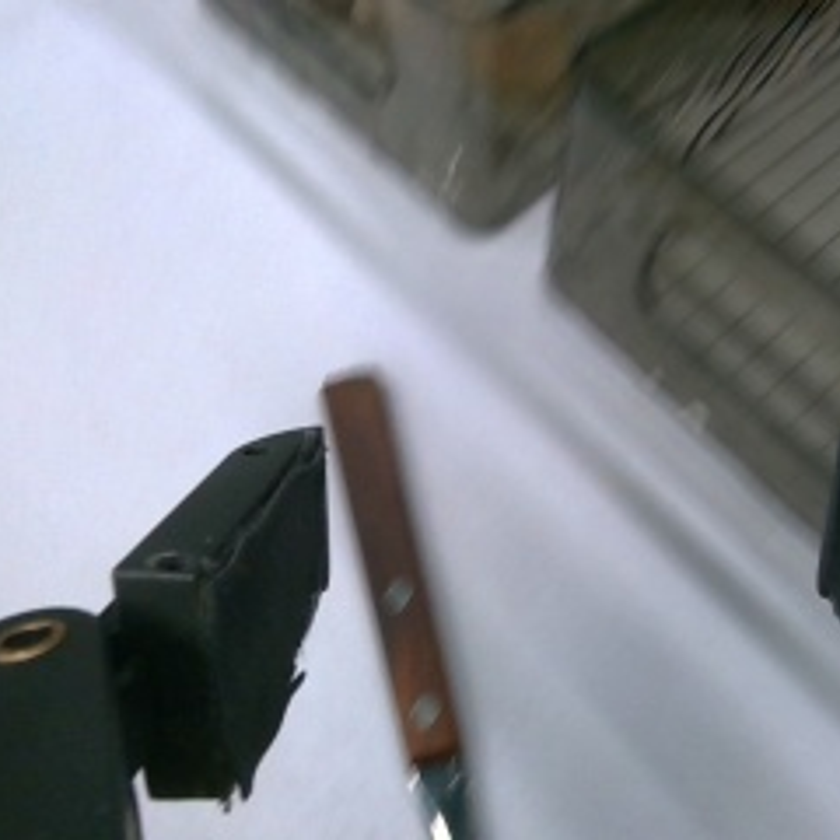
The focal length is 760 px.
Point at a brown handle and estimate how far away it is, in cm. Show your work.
Position in the image: (362, 435)
Edge pixels: (350, 380), (439, 762)
Apparent size = √((439 − 350)² + (762 − 380)²) = 392 px
Actual size ≈ 9.5 cm
Distance from the camera = focal length × actual size / apparent size = 760 × 9.5 / 392 = 18.4 cm
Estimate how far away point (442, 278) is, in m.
0.224
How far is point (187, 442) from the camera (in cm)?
20.2
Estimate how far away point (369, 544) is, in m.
0.183
